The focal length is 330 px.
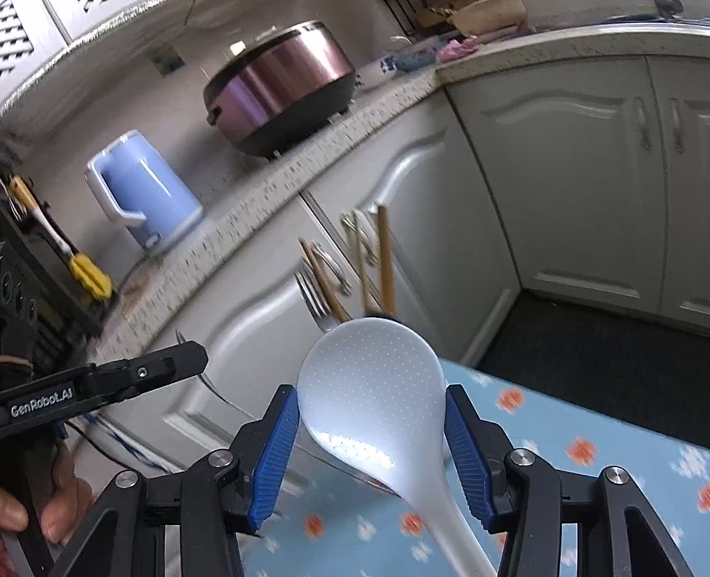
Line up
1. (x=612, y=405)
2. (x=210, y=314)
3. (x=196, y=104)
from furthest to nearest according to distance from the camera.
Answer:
(x=196, y=104), (x=612, y=405), (x=210, y=314)

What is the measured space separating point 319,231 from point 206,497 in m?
0.478

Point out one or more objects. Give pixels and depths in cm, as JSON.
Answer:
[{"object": "white rice paddle", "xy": [373, 401], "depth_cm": 11.4}]

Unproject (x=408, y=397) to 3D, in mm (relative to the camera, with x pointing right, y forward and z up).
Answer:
(19, 114, -39)

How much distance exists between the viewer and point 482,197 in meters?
0.779

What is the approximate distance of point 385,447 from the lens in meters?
0.109

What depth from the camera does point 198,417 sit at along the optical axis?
43.5 centimetres

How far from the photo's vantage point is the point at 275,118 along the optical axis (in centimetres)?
53.3

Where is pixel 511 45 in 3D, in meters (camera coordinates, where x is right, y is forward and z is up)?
(0.288, 0.458, 0.468)

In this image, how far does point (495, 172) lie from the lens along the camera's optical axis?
0.733 metres

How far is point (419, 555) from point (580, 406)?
2.196 feet

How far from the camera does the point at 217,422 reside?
452mm

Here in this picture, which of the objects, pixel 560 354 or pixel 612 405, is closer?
pixel 612 405

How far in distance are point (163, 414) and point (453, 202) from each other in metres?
0.694

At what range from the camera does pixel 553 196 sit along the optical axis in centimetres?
66.2

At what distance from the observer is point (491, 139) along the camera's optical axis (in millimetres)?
670

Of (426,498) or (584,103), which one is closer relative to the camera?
(426,498)

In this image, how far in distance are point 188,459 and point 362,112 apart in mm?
629
